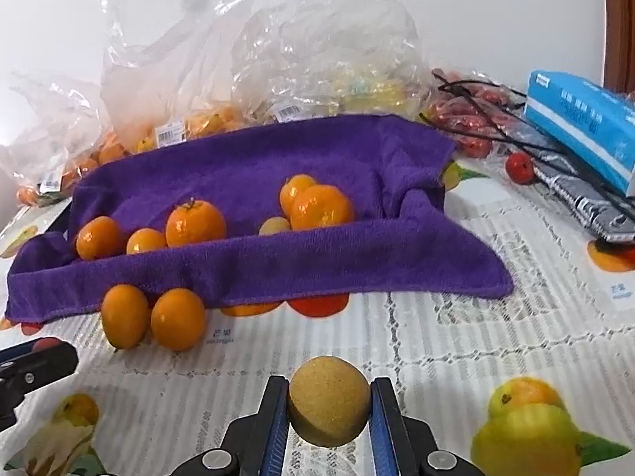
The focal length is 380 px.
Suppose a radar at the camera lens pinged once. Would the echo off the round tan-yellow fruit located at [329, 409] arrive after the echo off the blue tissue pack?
No

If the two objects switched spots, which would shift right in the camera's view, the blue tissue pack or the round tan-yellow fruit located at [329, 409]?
The round tan-yellow fruit

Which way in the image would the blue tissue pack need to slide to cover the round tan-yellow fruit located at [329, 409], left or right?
Left

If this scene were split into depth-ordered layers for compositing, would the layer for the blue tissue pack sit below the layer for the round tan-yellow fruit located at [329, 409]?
Yes

